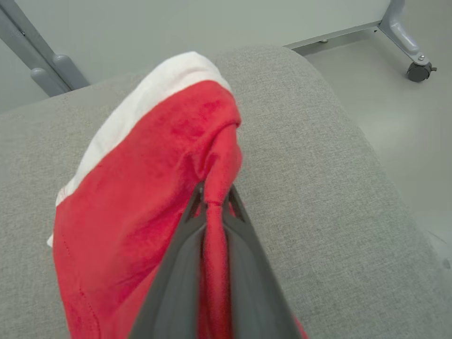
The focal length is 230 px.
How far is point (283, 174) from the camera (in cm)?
18.7
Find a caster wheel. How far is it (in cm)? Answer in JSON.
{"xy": [420, 70], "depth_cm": 63.7}
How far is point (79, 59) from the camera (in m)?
0.53
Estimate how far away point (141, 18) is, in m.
0.49
